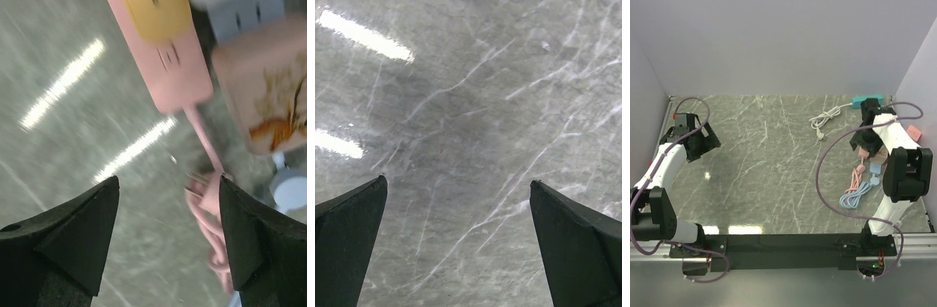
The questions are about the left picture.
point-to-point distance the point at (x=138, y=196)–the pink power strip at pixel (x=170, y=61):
15.1 cm
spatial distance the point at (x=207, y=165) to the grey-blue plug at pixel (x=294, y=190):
8.0 cm
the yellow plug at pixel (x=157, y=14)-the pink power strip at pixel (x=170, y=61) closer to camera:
the yellow plug
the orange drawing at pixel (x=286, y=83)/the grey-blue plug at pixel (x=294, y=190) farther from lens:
the grey-blue plug
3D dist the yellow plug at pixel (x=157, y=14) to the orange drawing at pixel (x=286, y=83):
7.3 cm
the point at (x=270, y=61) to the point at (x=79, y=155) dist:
18.9 cm
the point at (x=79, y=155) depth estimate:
24.5 cm
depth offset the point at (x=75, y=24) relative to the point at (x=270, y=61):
7.6 cm
